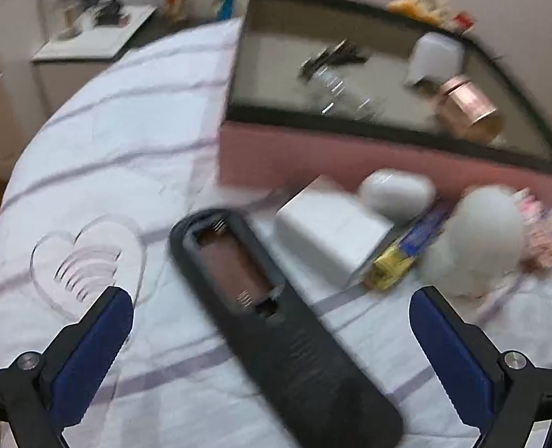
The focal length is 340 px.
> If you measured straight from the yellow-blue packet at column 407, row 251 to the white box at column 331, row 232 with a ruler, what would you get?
44 millimetres
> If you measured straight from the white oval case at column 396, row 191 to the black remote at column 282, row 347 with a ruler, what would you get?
99 millimetres
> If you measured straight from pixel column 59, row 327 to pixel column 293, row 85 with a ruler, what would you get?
244 millimetres
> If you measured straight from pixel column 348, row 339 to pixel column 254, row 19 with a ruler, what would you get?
320 millimetres
